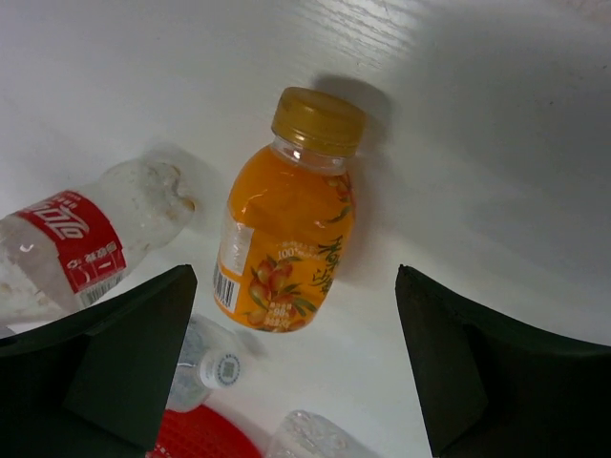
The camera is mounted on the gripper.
Q: If this photo were mirrored side-to-side, on which side of centre would the red-labelled bottle at pixel [81, 243] be: left or right?
A: right
Q: Going sideways from the right border of the picture to the orange bottle at pixel [291, 229], would the path cross the red-labelled bottle at pixel [81, 243]'s horizontal position?
A: no
